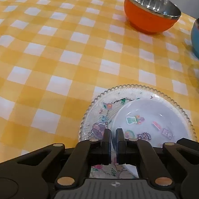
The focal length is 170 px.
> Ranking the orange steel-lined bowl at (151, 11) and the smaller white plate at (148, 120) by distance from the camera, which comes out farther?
That's the orange steel-lined bowl.
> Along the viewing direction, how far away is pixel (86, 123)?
6.9 inches.
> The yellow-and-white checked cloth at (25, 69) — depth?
I'd estimate 8.6 inches.
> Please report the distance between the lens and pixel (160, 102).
7.6 inches, roughly.
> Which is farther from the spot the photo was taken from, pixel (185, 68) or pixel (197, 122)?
Pixel (185, 68) lies farther out.
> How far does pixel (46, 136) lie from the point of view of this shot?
Approximately 6.9 inches.
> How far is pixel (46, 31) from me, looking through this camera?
Around 10.6 inches.
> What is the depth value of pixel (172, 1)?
Close to 52.2 inches.
